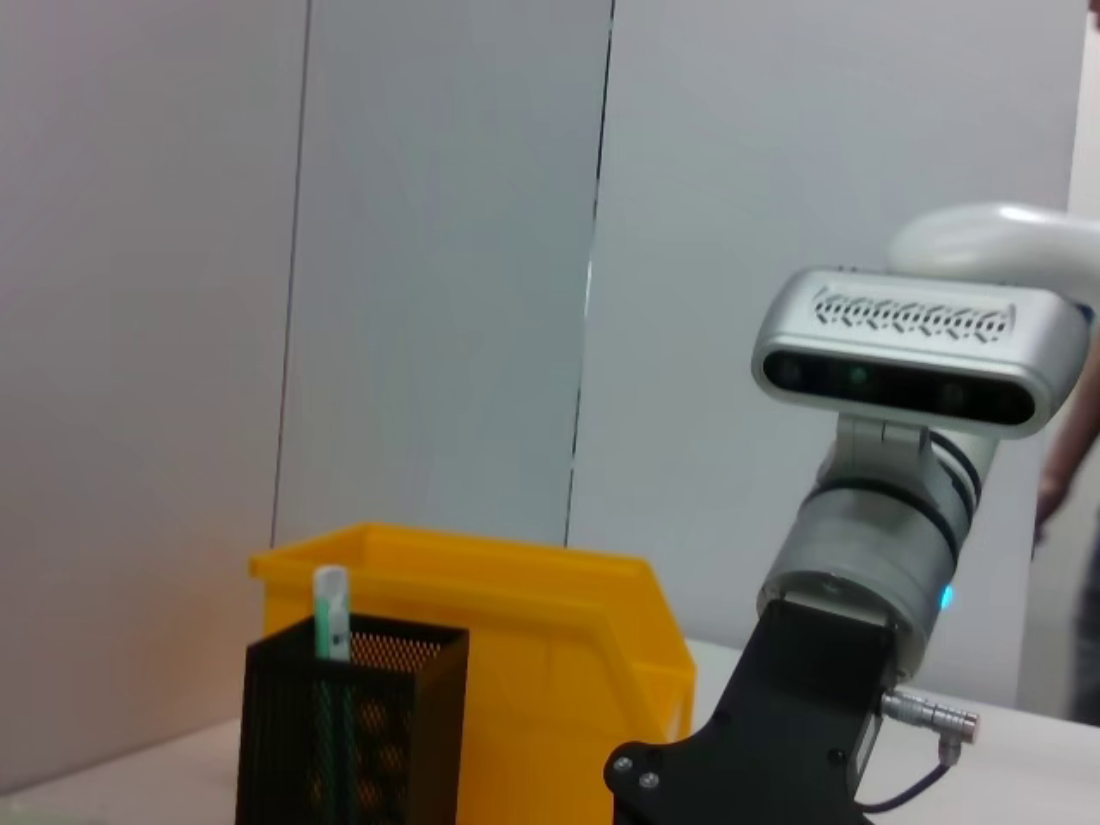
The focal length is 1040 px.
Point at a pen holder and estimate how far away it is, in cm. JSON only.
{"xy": [349, 743], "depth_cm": 40.8}
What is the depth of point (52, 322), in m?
0.515
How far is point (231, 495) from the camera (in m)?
0.628
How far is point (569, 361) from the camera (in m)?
0.987
